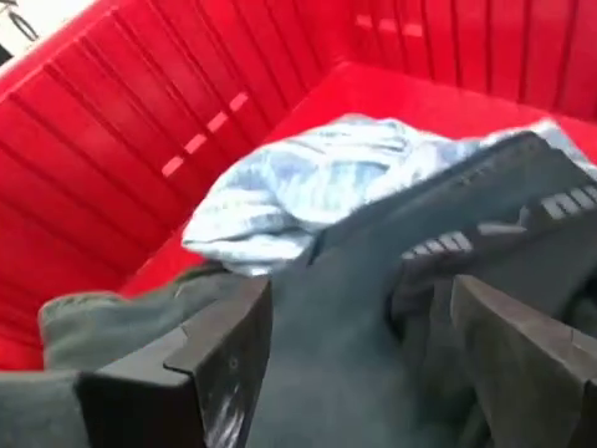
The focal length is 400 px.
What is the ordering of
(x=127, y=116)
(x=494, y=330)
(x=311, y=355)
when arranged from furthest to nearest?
(x=127, y=116)
(x=311, y=355)
(x=494, y=330)

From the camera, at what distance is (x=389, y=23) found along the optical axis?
0.389 meters

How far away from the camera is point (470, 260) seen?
226mm

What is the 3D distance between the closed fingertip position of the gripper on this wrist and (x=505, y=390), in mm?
42

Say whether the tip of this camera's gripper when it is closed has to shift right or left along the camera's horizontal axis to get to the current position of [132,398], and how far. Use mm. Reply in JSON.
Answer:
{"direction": "left", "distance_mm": 36}

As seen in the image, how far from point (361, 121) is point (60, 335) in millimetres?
294

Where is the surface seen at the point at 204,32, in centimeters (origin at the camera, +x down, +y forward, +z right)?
(-17.2, 36.7, -8.4)

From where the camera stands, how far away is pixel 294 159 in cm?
33.6

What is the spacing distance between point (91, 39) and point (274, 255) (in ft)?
0.708

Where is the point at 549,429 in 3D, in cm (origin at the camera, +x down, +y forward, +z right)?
(3.4, 6.3, 4.1)

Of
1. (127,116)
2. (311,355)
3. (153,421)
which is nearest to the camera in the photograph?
(153,421)

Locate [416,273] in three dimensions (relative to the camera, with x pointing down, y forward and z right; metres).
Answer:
(0.029, 0.233, 0.070)

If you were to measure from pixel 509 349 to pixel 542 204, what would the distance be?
7.32 inches

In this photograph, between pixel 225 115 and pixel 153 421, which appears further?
pixel 225 115

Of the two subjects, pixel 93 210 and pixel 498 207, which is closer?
pixel 498 207

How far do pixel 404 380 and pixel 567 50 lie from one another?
0.270 meters

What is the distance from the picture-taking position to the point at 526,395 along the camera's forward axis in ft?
0.225

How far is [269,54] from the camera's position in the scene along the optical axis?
0.418 m

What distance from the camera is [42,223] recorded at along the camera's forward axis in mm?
342

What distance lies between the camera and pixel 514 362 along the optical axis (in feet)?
0.236

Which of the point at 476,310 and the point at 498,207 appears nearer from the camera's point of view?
the point at 476,310

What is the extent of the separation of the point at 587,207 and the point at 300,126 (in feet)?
0.987

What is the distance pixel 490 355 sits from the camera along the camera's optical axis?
0.264 feet

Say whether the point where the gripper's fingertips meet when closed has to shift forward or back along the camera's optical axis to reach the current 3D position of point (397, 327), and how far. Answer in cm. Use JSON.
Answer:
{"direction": "forward", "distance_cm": 12.5}

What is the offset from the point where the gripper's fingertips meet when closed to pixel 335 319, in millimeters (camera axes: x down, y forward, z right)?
(39, 135, 4)

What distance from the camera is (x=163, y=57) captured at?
0.353 m

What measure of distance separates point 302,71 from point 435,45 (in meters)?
0.150
